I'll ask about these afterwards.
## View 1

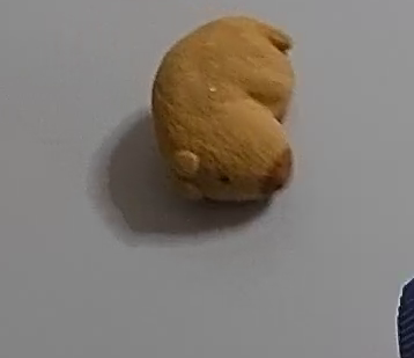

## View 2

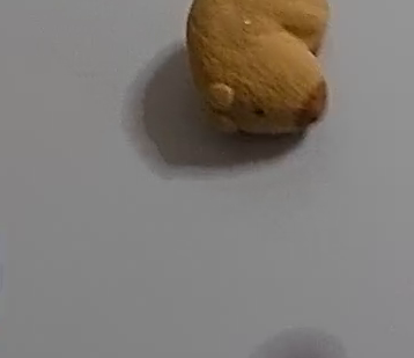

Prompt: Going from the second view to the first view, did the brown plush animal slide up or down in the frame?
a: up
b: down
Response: b

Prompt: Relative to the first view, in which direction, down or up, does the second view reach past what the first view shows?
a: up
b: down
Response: b

